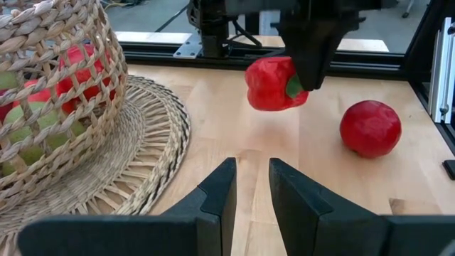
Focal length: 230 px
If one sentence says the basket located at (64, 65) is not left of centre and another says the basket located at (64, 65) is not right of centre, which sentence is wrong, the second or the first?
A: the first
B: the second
A

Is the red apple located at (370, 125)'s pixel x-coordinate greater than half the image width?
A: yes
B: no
A

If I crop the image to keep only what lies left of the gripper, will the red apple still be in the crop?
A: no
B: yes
A

